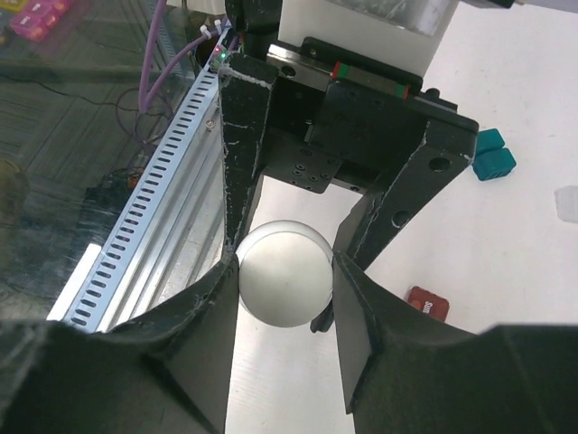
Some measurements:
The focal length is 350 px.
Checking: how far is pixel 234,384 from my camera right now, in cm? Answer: Approximately 34.0 centimeters.
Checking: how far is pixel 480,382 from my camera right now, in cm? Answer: Approximately 4.2 centimeters.
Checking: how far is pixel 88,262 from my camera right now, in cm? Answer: Approximately 39.3 centimeters.
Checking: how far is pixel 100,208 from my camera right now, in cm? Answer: Approximately 42.0 centimeters.
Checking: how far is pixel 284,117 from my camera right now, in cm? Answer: Approximately 17.0 centimeters.
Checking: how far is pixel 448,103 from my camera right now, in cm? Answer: Approximately 14.0 centimeters.
